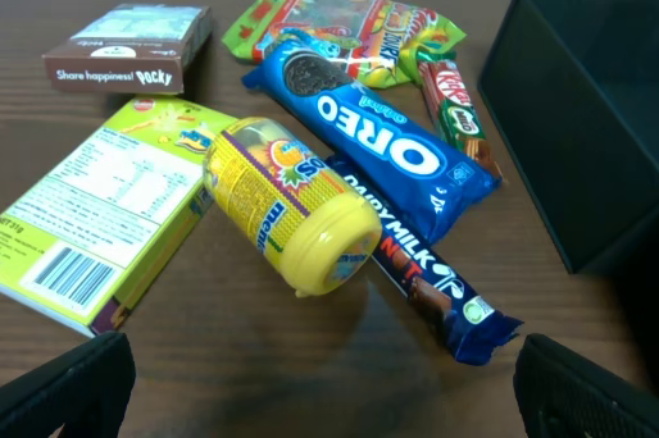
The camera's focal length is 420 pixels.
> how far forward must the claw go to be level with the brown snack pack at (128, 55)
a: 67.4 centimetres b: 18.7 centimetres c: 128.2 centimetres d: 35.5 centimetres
b
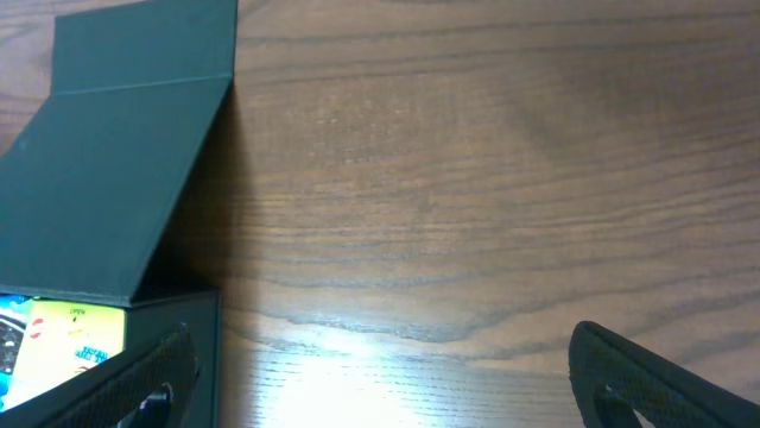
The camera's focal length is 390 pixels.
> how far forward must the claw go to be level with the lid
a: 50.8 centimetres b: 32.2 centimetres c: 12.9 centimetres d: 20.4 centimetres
d
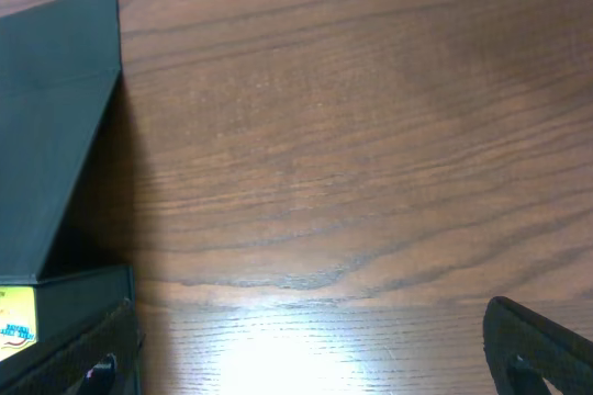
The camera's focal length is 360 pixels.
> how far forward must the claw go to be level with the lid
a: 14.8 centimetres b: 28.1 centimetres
b
